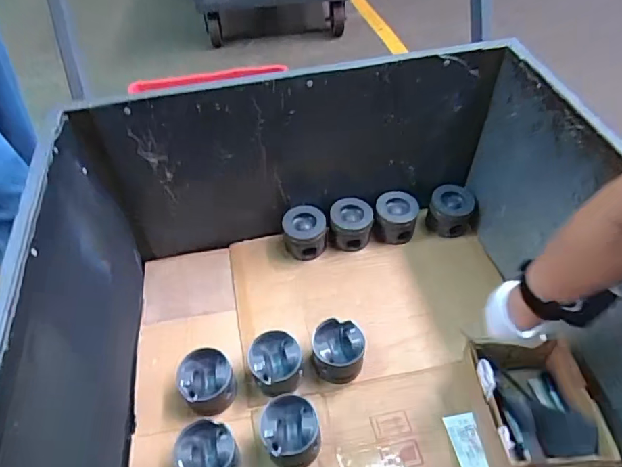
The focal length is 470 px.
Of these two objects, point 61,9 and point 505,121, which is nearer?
point 61,9

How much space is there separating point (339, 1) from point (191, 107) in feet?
5.27

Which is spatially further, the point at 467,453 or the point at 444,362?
the point at 444,362

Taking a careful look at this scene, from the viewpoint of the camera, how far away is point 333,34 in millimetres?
2214

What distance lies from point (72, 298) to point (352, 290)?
516 millimetres

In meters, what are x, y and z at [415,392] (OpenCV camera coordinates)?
(0.175, 0.267, 0.790)

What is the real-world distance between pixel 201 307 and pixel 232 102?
39.3cm

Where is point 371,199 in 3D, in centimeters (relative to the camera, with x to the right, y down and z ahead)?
(12.5, -7.3, 97.6)

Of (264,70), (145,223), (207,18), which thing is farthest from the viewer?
(207,18)

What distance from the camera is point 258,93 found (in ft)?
2.49

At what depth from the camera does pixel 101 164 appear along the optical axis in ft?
2.53

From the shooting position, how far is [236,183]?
88.9cm

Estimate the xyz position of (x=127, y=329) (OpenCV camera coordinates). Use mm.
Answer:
(-352, 183, 888)

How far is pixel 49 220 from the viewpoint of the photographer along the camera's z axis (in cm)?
76.1

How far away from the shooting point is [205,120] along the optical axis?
78.0 cm

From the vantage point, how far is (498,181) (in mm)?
888

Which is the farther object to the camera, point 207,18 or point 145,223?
point 207,18

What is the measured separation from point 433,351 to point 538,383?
172 mm

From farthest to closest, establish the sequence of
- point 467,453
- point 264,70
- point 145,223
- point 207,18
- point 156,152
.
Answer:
point 207,18
point 264,70
point 145,223
point 156,152
point 467,453

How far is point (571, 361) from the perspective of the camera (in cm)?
68.9

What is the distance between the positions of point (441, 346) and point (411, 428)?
0.528ft

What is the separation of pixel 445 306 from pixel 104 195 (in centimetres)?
65.4

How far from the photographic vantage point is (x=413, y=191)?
3.238ft
